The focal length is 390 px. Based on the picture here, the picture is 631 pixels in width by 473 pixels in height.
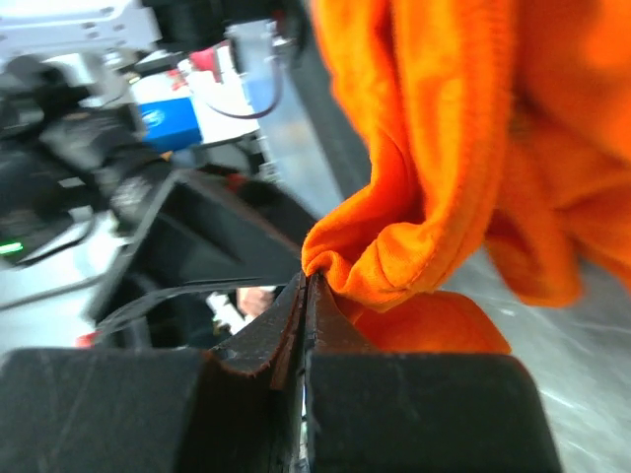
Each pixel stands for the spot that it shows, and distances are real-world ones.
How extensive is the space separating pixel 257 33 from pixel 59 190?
0.526 metres

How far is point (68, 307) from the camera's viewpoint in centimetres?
232.5

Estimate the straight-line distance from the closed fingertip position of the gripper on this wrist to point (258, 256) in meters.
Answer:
0.050

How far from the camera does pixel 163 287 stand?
20.2cm

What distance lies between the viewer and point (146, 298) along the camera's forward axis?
0.668 ft

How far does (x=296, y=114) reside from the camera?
55.8 centimetres

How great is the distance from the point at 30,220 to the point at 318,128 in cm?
31.5

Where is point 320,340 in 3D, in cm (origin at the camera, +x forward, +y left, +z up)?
(8.4, 0.1, -2.3)

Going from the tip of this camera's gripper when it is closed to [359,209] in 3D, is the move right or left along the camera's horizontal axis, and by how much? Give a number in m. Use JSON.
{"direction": "right", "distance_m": 0.019}

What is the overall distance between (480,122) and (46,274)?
2.817 m

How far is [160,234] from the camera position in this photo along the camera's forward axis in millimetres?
199

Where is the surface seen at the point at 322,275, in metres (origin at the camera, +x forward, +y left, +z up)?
(0.142, 0.000, -0.015)

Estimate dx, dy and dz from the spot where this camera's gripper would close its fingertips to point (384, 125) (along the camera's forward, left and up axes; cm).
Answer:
(0.2, -2.9, 6.1)

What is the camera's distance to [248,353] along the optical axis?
0.250ft

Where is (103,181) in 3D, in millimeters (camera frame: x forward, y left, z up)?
(246, 141, 34)

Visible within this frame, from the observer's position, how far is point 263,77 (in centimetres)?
72.2

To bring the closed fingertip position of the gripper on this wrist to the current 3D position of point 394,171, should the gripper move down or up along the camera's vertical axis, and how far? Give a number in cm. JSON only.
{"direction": "up", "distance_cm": 4.2}

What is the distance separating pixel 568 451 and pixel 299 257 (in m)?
0.182

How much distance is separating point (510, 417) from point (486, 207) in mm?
107

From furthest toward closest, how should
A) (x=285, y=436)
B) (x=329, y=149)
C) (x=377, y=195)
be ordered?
(x=329, y=149) > (x=377, y=195) > (x=285, y=436)

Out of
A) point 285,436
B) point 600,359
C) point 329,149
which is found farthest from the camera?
point 329,149

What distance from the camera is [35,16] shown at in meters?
0.390

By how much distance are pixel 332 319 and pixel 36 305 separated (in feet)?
9.320

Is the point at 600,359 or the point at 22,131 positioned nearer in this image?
the point at 600,359

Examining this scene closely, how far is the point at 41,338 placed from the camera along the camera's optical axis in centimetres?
228.8

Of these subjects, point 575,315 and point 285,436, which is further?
point 575,315

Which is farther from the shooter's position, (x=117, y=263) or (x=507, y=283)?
(x=117, y=263)
